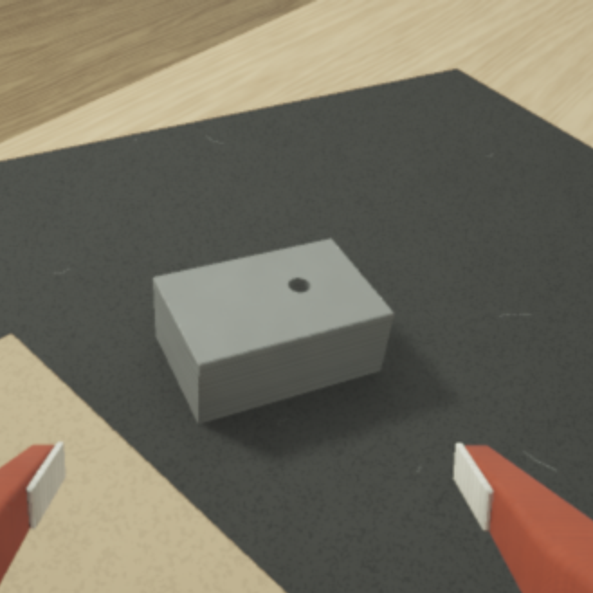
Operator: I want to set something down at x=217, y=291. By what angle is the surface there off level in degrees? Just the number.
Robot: 0
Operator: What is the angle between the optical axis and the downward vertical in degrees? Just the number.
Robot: 50
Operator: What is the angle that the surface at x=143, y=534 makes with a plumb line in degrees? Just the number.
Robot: 90
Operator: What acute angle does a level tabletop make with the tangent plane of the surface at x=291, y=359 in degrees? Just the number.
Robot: 90
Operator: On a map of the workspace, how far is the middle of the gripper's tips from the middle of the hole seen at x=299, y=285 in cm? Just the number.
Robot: 13.0
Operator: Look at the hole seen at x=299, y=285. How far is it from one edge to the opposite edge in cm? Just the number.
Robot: 0.9
